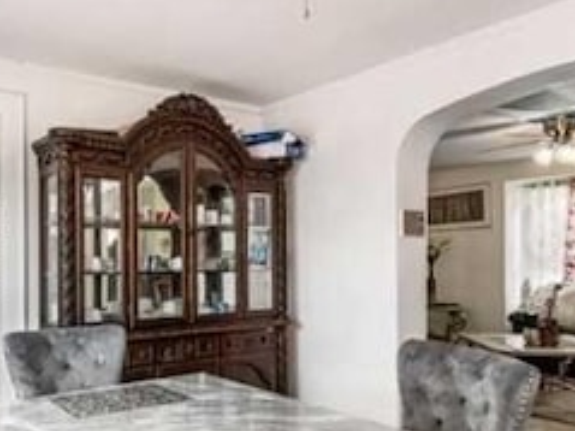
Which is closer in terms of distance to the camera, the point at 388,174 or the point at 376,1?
the point at 376,1

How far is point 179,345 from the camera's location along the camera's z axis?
3304 mm

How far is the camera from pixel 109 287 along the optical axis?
319 cm

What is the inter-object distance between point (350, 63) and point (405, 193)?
80 centimetres

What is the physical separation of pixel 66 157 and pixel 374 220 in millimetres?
1771

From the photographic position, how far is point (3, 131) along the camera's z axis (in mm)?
3054

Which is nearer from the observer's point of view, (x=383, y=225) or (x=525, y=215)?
(x=383, y=225)

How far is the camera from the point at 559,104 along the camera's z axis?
4.80 m

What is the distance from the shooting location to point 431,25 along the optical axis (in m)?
3.03

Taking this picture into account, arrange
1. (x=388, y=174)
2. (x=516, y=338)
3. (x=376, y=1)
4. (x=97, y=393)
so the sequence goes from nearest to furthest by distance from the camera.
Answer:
1. (x=97, y=393)
2. (x=376, y=1)
3. (x=388, y=174)
4. (x=516, y=338)

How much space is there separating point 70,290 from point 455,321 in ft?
18.0

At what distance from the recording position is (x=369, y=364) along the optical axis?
352 cm

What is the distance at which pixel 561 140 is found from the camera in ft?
16.9

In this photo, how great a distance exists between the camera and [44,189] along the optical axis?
3.10 metres

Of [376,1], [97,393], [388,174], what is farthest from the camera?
[388,174]

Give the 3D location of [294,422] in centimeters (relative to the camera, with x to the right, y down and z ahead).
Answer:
(1, 60, 168)

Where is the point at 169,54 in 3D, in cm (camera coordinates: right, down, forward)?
(-66, -85, 316)

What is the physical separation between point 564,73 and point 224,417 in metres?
2.25

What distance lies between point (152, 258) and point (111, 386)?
125cm

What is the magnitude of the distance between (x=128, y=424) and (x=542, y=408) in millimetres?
4242

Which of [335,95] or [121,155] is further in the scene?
[335,95]

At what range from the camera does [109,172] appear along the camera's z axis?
310cm

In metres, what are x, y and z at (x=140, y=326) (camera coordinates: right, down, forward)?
(-0.84, 0.62, 3.15)
